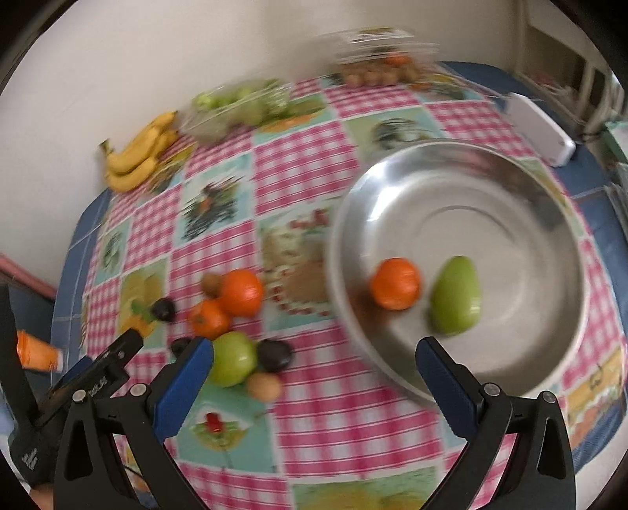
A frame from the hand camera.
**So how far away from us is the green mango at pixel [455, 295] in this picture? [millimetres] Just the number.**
135

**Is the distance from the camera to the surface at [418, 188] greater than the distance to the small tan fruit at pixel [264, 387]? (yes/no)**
yes

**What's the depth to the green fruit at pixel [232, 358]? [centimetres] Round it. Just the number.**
16

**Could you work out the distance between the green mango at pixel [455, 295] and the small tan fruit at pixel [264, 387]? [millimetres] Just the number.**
146

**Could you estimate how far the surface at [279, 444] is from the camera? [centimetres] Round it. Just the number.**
15

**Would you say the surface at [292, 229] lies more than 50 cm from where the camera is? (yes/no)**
no

